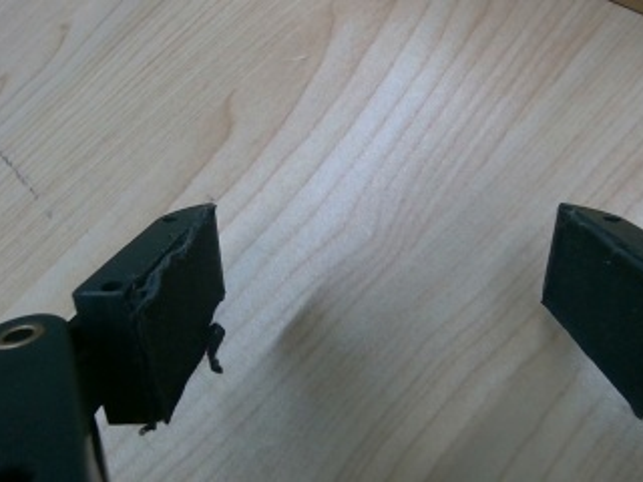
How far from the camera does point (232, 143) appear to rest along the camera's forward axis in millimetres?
145

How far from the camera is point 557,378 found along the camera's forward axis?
95 millimetres

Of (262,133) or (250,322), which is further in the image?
(262,133)

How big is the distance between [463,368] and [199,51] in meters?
0.144

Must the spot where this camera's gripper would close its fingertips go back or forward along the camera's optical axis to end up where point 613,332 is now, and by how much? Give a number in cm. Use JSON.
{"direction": "back", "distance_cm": 5.6}

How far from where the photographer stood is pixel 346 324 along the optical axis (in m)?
0.113

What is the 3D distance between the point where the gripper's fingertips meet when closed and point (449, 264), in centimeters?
1.6

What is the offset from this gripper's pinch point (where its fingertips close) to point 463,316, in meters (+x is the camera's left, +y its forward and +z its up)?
(-0.017, -0.005, -0.017)

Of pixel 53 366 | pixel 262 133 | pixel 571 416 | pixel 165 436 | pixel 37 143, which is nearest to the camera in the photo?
pixel 53 366

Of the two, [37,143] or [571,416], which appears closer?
[571,416]

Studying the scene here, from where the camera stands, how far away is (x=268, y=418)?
4.30 inches

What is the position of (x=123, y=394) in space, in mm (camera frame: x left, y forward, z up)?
(27, 61, -21)

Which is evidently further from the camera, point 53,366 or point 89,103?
point 89,103

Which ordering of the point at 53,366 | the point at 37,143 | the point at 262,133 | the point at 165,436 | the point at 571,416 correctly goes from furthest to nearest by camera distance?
the point at 37,143 > the point at 262,133 > the point at 165,436 > the point at 571,416 > the point at 53,366

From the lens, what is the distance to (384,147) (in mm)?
130

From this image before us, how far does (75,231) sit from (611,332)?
5.97 inches

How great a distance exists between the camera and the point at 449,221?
116 millimetres

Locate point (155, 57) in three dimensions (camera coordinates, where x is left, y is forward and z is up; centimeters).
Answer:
(6.3, 17.1, 7.0)

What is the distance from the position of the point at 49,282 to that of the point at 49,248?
1.2cm

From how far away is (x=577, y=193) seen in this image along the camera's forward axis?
10.9 cm

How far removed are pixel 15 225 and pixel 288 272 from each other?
0.102 metres

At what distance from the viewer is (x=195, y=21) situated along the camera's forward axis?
0.569ft

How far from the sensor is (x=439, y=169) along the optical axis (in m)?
0.122

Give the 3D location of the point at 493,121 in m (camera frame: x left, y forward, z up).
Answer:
(-0.050, 0.123, 0.035)

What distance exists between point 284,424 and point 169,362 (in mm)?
51

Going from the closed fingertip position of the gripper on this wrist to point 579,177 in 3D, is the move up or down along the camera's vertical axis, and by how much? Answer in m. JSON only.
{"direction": "up", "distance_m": 0.019}

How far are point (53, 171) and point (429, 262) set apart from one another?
0.445ft
